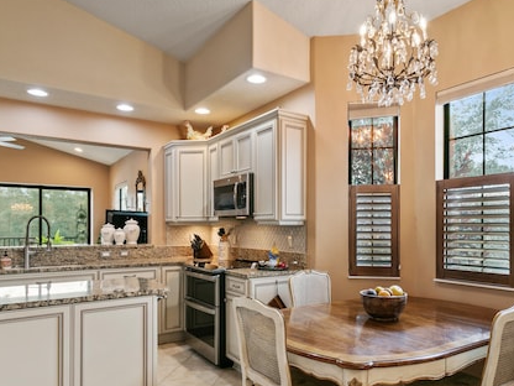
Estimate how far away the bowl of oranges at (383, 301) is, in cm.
223.6
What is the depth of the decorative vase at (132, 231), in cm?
480.1
